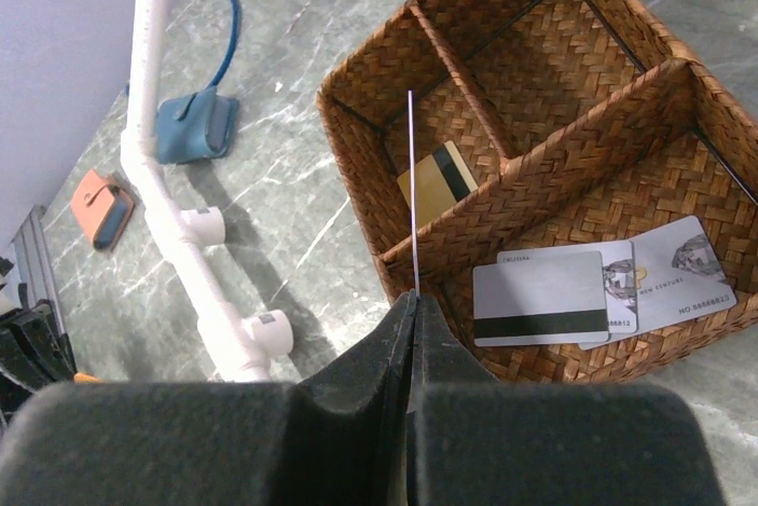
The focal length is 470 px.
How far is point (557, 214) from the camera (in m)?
0.30
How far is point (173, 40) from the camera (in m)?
0.64
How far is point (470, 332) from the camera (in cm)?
31.5
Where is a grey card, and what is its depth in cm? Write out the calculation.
Position in the image: (539, 296)
Endpoints: (473, 304), (604, 296)
Apparent span = sqrt((604 - 473)^2 + (304 - 296)^2) = 131 px
Actual span: about 8.4 cm
Distance = focal length * actual span / apparent span = 470 * 8.4 / 131 = 30.1 cm
